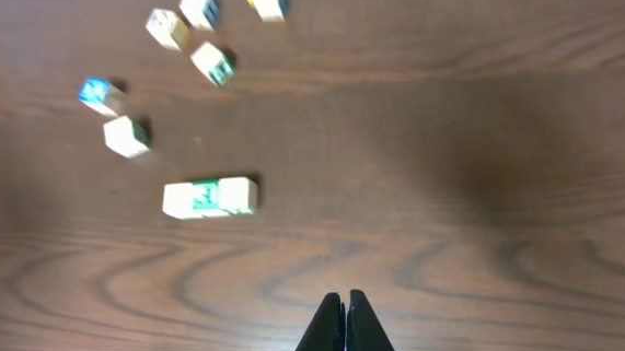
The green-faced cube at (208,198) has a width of 37 mm.
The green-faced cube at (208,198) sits 362 mm from the camera.
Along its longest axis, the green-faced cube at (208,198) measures 97 mm.
